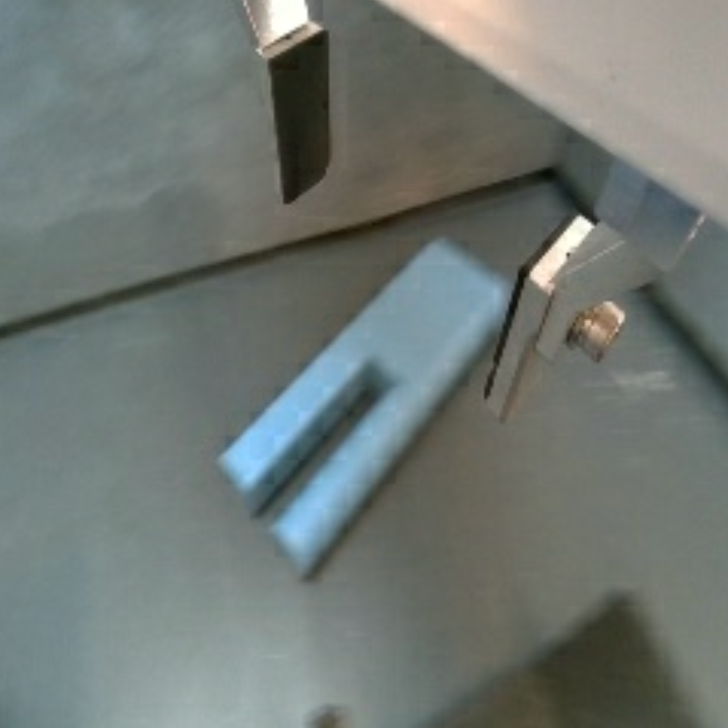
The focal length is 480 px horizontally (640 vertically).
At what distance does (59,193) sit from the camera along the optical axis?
0.847 feet

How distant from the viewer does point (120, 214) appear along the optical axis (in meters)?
0.266

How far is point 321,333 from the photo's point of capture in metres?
0.263

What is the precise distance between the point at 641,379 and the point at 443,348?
107 mm

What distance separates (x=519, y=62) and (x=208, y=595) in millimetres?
182

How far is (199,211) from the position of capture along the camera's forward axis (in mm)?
276

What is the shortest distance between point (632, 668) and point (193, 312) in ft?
0.783

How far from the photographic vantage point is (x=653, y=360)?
0.829 feet

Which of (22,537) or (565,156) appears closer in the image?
(22,537)

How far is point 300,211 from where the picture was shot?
29.0 centimetres

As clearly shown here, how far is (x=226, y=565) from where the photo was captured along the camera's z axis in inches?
7.82

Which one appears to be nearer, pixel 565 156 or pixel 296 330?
pixel 296 330

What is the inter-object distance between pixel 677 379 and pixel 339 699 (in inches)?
8.11

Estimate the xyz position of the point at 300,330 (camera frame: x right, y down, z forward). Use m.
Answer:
(-0.035, -0.014, 0.264)

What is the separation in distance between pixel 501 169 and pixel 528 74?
0.876ft

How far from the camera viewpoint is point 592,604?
0.190m

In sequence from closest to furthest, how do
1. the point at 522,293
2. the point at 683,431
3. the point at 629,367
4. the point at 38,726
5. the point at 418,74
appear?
the point at 522,293, the point at 38,726, the point at 683,431, the point at 629,367, the point at 418,74

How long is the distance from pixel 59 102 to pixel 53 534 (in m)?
0.171

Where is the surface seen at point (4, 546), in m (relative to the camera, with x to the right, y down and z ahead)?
(-0.155, 0.059, 0.202)

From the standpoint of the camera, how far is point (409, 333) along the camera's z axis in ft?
0.776

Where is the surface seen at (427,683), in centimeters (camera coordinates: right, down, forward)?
(2.4, 8.9, 17.6)

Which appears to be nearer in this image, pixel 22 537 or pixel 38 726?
pixel 38 726

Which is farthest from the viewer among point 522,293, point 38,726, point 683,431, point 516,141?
point 516,141
